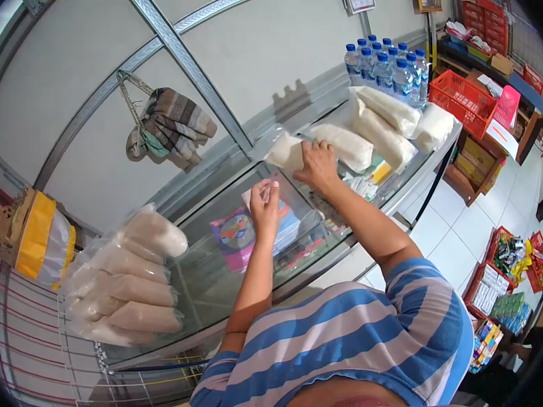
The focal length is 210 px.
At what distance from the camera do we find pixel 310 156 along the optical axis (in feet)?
1.613

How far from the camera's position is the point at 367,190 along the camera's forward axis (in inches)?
19.08

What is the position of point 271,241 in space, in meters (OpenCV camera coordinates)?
(-0.001, 0.080, 0.438)

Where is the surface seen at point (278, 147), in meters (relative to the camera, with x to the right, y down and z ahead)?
(0.022, -0.166, 0.601)

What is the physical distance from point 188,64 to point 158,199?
841mm

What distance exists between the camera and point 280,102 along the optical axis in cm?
118.9

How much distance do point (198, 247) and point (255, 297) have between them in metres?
0.615

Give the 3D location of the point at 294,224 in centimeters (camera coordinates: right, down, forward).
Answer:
(7.1, 6.3, 63.2)

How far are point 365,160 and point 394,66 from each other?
11.64 inches

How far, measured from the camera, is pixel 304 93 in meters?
1.258

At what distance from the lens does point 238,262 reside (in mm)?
676

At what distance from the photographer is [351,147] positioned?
0.499 meters

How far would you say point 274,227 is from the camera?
440 mm

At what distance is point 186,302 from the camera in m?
0.736

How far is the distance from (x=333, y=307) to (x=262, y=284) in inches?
6.98

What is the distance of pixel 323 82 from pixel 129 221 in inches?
49.97

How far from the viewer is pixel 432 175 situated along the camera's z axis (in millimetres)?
1324

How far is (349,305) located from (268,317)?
5.41 inches
